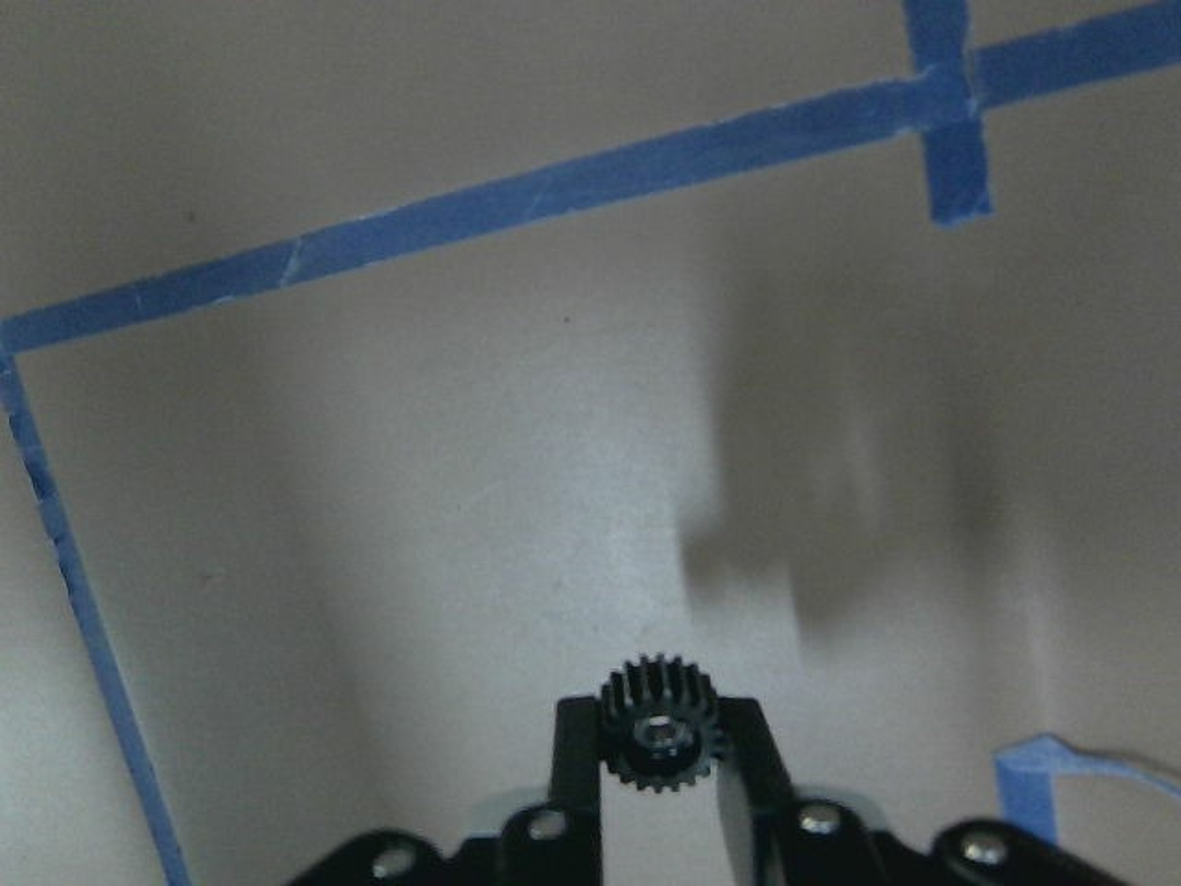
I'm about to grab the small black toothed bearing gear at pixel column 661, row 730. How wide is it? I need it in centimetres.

2.0 centimetres

